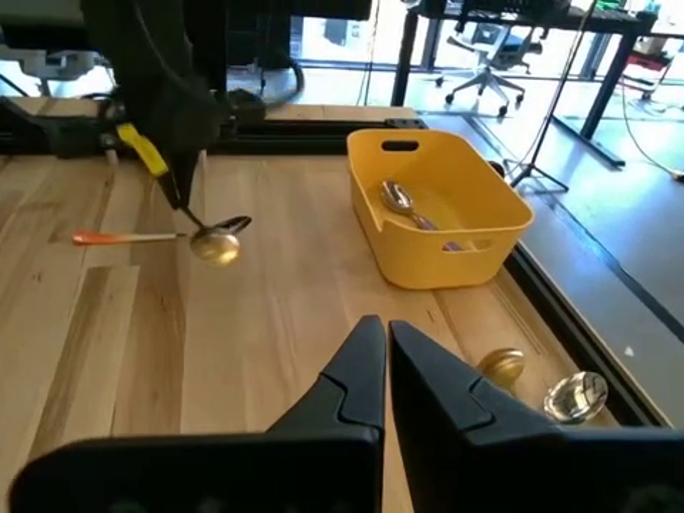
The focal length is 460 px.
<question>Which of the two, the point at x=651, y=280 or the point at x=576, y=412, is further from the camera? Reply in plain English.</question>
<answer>The point at x=651, y=280, by depth.</answer>
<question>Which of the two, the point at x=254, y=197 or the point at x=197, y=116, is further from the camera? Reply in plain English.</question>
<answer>The point at x=254, y=197, by depth.</answer>
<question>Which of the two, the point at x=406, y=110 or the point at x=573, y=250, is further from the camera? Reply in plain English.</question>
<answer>The point at x=573, y=250, by depth.</answer>
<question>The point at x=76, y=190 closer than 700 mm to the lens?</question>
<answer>yep</answer>
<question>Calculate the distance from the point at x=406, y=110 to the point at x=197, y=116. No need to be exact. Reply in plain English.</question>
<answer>The distance is about 523 mm.</answer>
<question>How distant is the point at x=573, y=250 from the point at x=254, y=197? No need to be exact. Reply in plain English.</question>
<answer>1920 mm or so.</answer>
